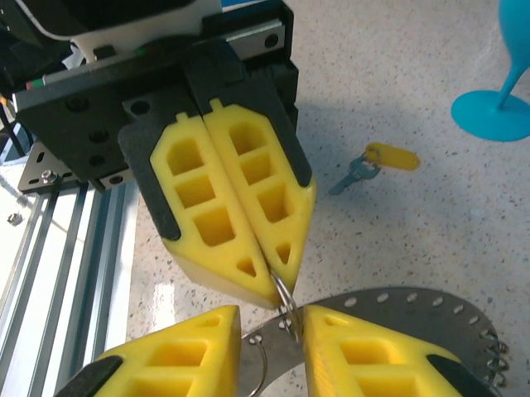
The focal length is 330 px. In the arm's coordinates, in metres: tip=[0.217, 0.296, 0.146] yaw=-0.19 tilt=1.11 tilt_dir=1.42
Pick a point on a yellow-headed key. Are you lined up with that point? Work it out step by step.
Yellow-headed key: at (376, 162)
Going straight down, the gripper lands at: (277, 342)
Gap right in the picture ≈ 0.087 m
Gap up in the picture ≈ 0.179 m
Picture right, in the arm's axes = (cos(yaw), sin(yaw)) = (cos(-0.19), sin(-0.19)) = (0.982, -0.189)
Picture up, in the arm's axes = (-sin(yaw), cos(yaw)) = (0.189, 0.982)
Move = gap right · picture right + gap up · picture up = 0.087 · (0.982, -0.189) + 0.179 · (0.189, 0.982) = (0.119, 0.159) m
New position = tip + move = (0.217, 0.296) + (0.119, 0.159) = (0.336, 0.455) m
Distance to move = √(0.119² + 0.159²) = 0.199 m
Lined up (within 0.02 m)? 0.199 ≥ 0.02, so no
